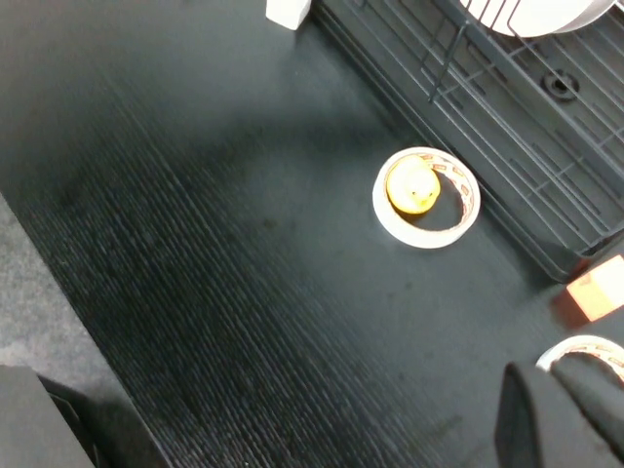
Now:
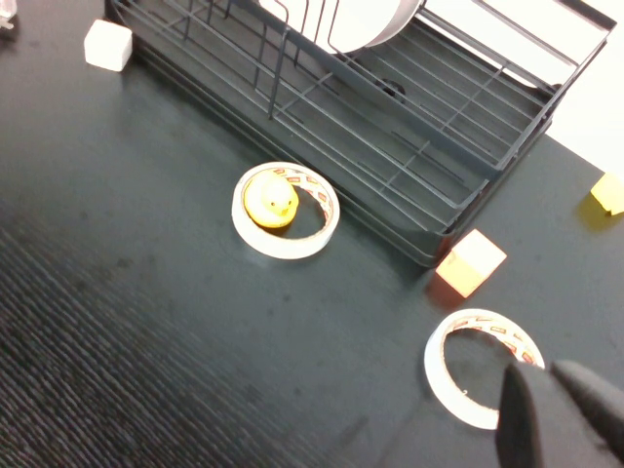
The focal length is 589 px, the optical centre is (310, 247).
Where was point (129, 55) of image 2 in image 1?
[305, 14]
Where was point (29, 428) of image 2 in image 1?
[172, 356]
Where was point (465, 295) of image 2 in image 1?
[591, 319]
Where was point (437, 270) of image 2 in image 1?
[567, 287]
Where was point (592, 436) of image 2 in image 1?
on the gripper
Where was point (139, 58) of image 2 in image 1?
[315, 18]
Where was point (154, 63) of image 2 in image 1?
[328, 25]
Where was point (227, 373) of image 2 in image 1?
[341, 345]
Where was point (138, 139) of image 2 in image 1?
[301, 104]
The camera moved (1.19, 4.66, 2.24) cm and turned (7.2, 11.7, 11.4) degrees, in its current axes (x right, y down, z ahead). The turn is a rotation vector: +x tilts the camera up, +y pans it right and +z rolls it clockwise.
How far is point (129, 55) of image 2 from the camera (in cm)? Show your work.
Same point in image 1: (305, 14)
Lens distortion: small
Without the rotation = (305, 14) rotated by (-7.2, -11.7, -11.4) degrees = (147, 107)
Parallax in y = 107 - 55 = 52 px
Pixels from centre = 107 - 247 = -140 px
Depth = (focal length * move down - pixels from centre * move ahead) / parallax = (589 * 4.66 - (-140) * 2.24) / 52 = (2744.74 - (-313.6)) / 52 = 3058.34 / 52 = 58.8 cm
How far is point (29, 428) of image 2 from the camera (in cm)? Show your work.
Same point in image 1: (172, 356)
Lens distortion: small
Without the rotation = (172, 356) rotated by (-7.2, -11.7, -11.4) degrees = (65, 486)
Parallax in y = 486 - 428 = 58 px
Pixels from centre = 486 - 247 = 239 px
Depth = (focal length * move down - pixels from centre * move ahead) / parallax = (589 * 4.66 - 239 * 2.24) / 58 = (2744.74 - 535.36) / 58 = 2209.38 / 58 = 38.1 cm
